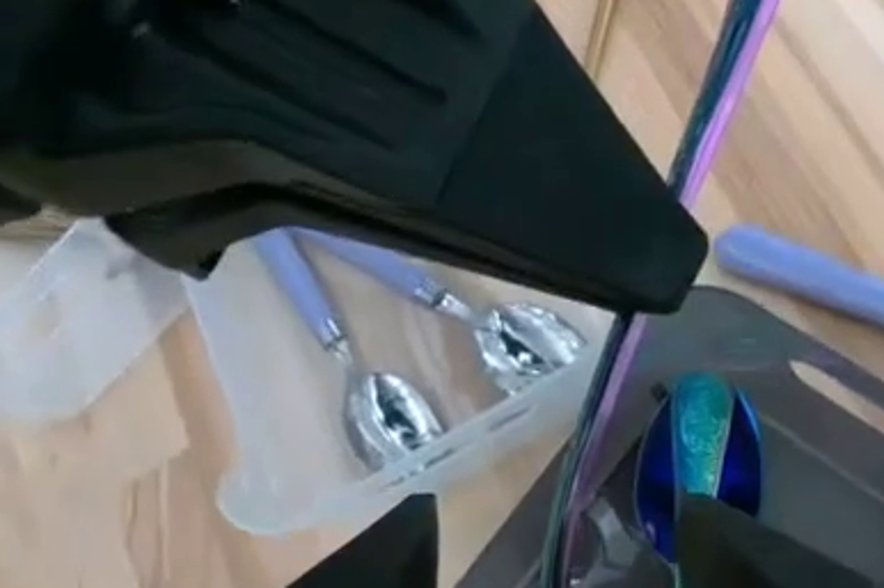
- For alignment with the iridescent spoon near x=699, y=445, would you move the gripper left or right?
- Looks like right.
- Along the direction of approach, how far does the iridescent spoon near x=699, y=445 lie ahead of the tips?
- It's 139 mm.
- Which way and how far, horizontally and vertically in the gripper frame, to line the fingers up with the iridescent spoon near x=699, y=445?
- The gripper should go 59 mm to the right and 52 mm down.
